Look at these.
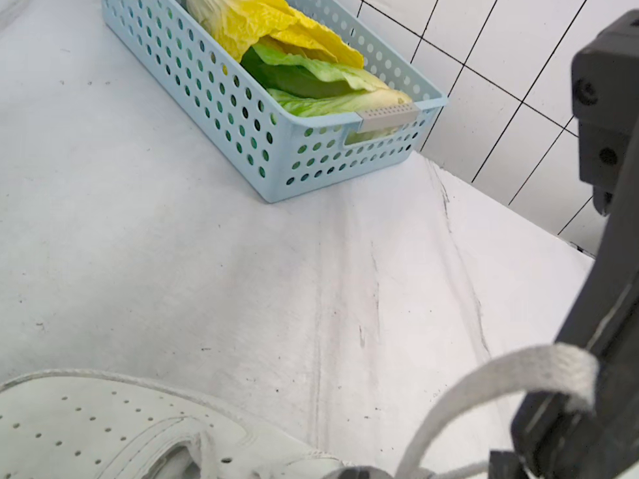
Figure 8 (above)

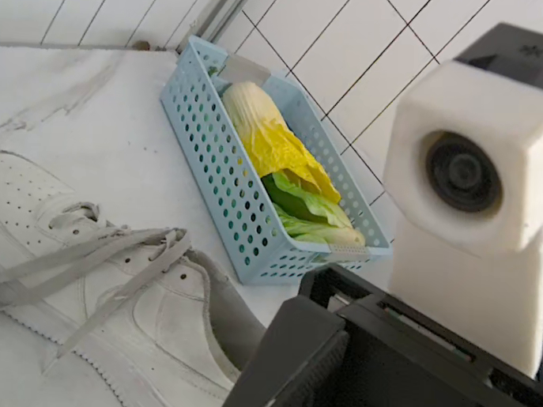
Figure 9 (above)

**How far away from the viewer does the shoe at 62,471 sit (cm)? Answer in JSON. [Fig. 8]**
{"answer_cm": 16.6}

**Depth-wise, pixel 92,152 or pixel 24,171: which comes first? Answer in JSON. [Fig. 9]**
{"answer": "pixel 24,171"}

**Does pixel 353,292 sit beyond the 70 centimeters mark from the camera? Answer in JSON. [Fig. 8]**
{"answer": false}

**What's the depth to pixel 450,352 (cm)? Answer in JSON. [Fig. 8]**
{"answer_cm": 31.5}

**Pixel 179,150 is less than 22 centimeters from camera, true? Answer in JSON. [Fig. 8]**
{"answer": false}

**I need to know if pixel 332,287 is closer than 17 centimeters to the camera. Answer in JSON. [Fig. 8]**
{"answer": false}

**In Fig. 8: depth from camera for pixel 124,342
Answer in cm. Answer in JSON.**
{"answer_cm": 25.5}

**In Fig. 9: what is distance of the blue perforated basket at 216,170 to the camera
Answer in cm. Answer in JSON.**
{"answer_cm": 57.2}

